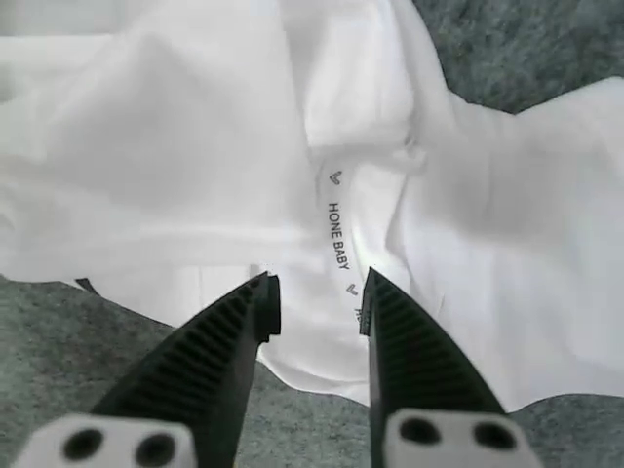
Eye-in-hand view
[request] Check whether the spot at column 343, row 446 lies at a greater depth than the spot at column 487, row 216. Answer yes or no.
[reply] yes
[request] Check whether the spot at column 37, row 336 lies at a greater depth than the spot at column 19, row 131. Answer yes or no.
[reply] yes
[request] Check whether the spot at column 541, row 339 lies at a greater depth than the spot at column 362, row 54. Answer yes or no.
[reply] yes
[request] What depth would a depth sensor at the camera report for the spot at column 397, row 205? Report lengths in inches. Leave out the unit.
[reply] 5.8
[request] Checking: how far is the spot at column 19, row 131 from the spot at column 362, row 54? Report lengths in inches. Leave out the unit.
[reply] 4.2
[request] Determine the distance from the spot at column 397, row 205 to the spot at column 343, row 446. Report lengths in inches. Leave out the unit.
[reply] 5.7
